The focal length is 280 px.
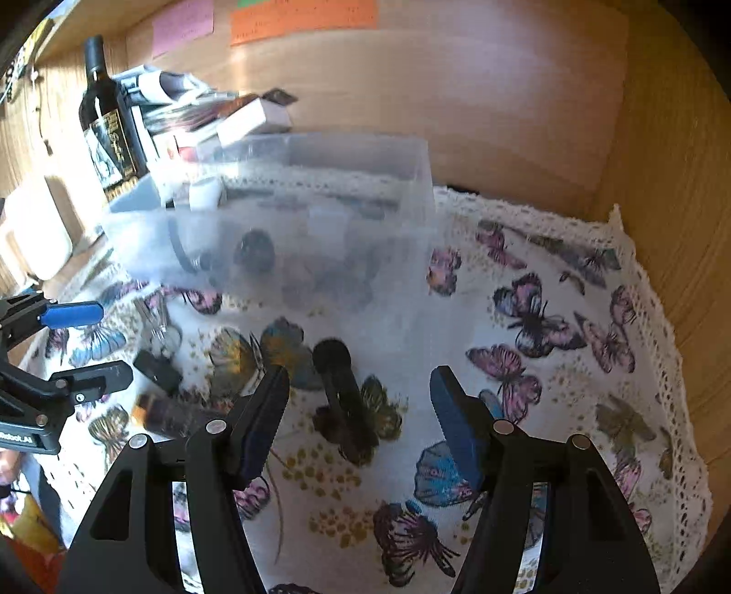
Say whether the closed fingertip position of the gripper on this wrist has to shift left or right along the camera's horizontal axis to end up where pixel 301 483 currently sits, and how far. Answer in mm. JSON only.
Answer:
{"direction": "left", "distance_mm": 28}

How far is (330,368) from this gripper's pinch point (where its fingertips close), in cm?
1.7

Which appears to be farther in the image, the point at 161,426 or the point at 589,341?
the point at 589,341

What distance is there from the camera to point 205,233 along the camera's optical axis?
141 mm

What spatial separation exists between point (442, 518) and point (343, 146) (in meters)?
0.289

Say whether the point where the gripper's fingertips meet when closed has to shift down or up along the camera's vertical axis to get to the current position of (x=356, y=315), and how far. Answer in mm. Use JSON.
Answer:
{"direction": "up", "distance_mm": 29}

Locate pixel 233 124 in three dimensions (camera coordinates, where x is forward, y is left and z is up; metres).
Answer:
(0.262, 0.150, 0.212)

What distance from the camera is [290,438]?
125 millimetres

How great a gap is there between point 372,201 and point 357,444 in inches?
9.03

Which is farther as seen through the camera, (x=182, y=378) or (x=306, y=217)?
(x=182, y=378)

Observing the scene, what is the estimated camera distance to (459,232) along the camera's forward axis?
0.794ft

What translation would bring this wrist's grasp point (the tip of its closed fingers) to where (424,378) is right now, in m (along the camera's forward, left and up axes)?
(0.020, -0.034, -0.005)

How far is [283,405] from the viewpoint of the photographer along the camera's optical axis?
3.87 inches

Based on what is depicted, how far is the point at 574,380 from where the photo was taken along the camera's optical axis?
0.461 feet

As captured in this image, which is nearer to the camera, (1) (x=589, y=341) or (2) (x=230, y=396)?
(2) (x=230, y=396)

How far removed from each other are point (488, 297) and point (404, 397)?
0.100 meters

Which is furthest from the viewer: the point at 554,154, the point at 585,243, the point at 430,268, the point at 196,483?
the point at 554,154

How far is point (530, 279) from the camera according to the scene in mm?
202

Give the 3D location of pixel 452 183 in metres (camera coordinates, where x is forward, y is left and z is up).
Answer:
(0.331, -0.121, 0.156)

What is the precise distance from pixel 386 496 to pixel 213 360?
0.123m

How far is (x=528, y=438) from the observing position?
0.215ft

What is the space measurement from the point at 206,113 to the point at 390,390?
353mm

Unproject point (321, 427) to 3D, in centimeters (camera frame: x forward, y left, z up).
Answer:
(13.0, 1.9, -6.2)

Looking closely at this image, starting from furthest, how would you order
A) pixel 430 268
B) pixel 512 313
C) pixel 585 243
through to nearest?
pixel 585 243 → pixel 430 268 → pixel 512 313

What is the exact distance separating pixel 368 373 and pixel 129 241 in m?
0.199

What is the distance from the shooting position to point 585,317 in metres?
0.174

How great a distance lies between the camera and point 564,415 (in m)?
0.126
